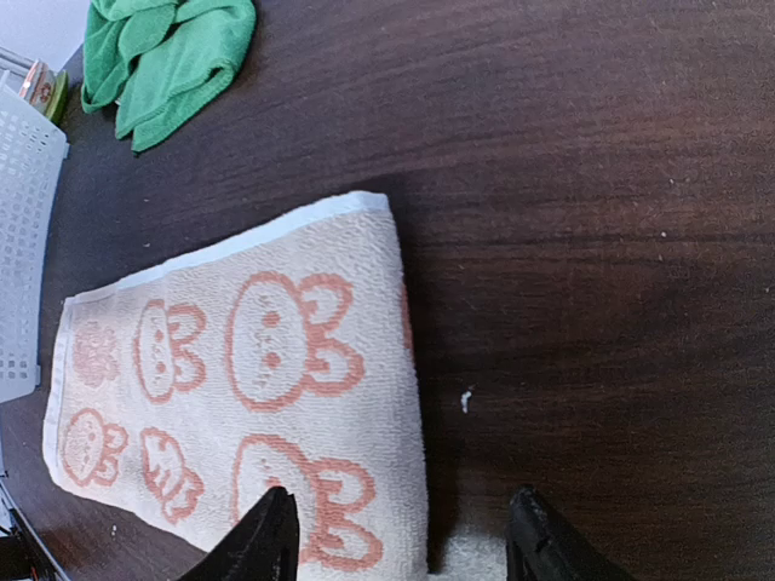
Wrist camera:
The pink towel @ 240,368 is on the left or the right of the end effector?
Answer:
Should be left.
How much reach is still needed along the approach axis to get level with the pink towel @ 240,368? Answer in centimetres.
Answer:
5.5 cm in the pointing direction.
